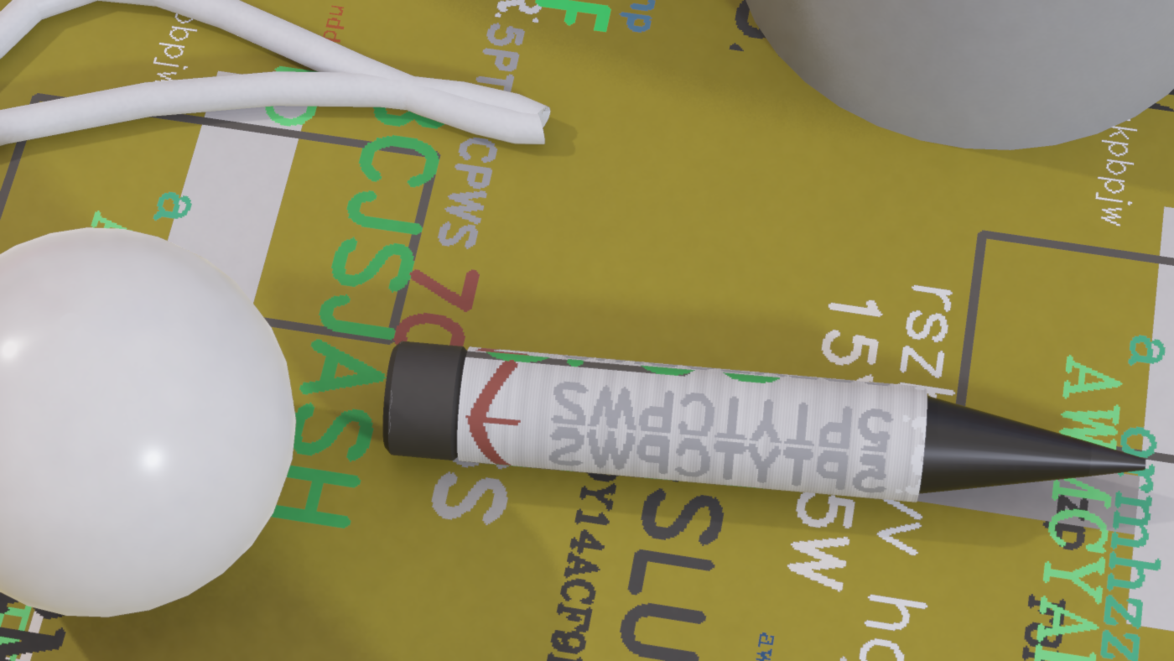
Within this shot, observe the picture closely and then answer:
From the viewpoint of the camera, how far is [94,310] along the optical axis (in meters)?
0.41

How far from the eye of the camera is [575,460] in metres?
0.45

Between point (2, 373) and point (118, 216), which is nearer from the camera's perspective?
point (2, 373)

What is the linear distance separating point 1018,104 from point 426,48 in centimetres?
10.1

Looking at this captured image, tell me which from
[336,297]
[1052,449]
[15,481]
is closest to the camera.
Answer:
[15,481]

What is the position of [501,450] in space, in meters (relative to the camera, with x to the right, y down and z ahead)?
(-0.013, 0.018, 0.446)

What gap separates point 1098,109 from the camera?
1.582 feet

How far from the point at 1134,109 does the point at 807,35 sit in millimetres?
56

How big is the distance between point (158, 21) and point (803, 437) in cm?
14.0

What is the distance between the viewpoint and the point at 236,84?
0.49 meters

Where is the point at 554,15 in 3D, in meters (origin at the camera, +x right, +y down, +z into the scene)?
(-0.006, -0.054, 0.502)

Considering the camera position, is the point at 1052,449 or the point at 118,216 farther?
the point at 118,216

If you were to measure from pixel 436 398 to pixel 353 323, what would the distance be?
0.03 m

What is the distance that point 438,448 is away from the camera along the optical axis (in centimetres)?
44.7

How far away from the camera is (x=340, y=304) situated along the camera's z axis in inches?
18.59

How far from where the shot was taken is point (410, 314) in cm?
47.1

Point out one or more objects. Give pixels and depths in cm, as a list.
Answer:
- marker [714, 426]: 44.1 cm

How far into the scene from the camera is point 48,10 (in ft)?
1.64
